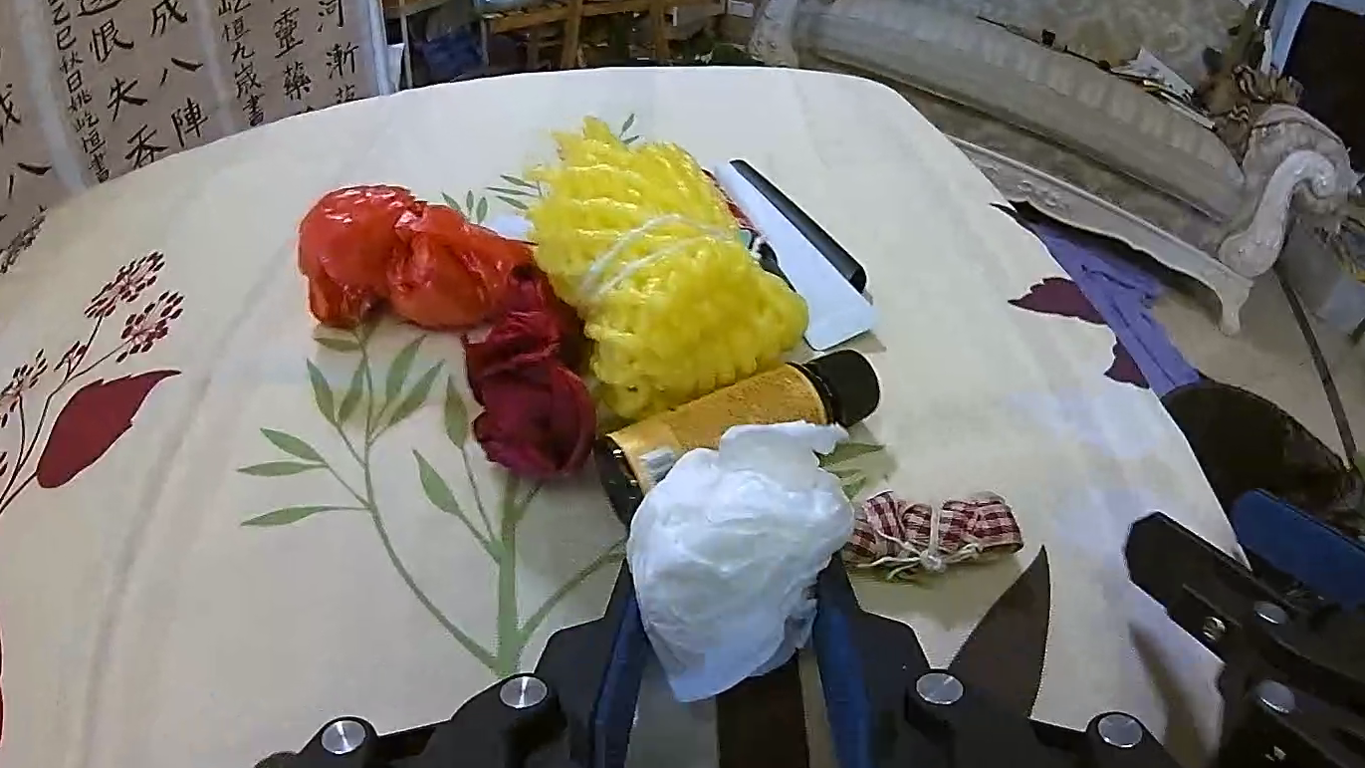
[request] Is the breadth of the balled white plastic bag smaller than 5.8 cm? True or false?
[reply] True.
